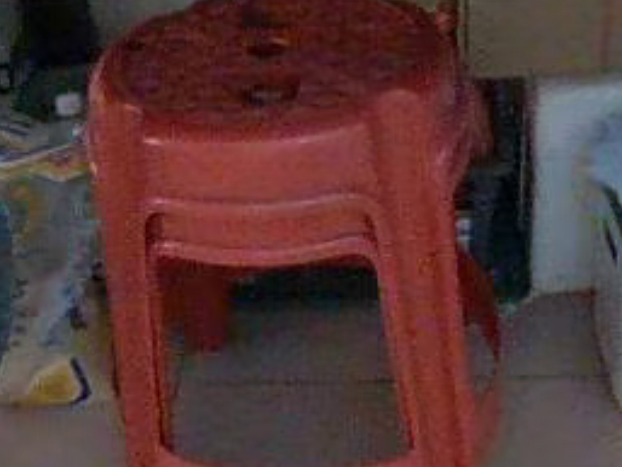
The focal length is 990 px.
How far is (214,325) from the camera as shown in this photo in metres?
1.199

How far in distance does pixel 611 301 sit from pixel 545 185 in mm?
162

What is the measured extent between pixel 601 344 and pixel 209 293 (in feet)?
1.466

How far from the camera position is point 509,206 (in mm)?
1215

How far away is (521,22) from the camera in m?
1.048

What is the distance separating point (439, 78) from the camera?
0.764 m

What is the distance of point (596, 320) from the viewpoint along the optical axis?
1155 mm

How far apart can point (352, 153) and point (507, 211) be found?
0.537m

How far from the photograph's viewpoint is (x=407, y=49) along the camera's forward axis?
797 mm

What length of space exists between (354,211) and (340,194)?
1.9cm

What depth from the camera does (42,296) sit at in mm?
1063

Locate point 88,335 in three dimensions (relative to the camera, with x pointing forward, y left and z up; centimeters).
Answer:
(110.3, 24.9, -11.3)

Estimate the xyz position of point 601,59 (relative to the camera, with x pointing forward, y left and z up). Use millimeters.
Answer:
(1068, -311, 188)

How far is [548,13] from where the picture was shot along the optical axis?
1037 millimetres

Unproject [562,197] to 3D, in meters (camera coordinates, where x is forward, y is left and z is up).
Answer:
(1.149, -0.288, 0.042)

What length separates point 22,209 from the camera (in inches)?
39.04

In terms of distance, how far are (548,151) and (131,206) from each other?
0.532 meters

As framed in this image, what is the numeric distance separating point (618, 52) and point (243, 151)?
52.8 cm
